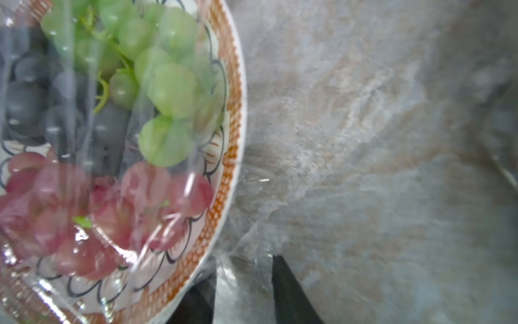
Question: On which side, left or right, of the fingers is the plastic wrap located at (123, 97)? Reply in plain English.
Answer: In the photo, the plastic wrap located at (123, 97) is found to the left of the gripper.

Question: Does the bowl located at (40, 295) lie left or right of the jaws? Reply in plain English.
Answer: In the photo, the bowl is found to the left of the gripper.

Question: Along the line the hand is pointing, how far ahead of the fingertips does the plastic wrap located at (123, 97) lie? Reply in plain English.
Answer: Ignoring sideways offset, the plastic wrap located at (123, 97) is ahead of the fingertips along the gripper's axis by 3.4 cm.

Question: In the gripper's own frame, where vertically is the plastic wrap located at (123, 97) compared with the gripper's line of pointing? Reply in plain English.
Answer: Relative to where the jaws point in the wrist view, the plastic wrap located at (123, 97) is 7.4 cm up.

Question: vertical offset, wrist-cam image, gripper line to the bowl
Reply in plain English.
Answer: In the eye-in-hand camera, the up/down gap between the gripper's aim and the bowl is 2.2 cm down.

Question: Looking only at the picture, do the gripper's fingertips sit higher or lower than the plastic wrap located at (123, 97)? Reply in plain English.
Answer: In the picture, the gripper's fingertips appear lower than the plastic wrap located at (123, 97).

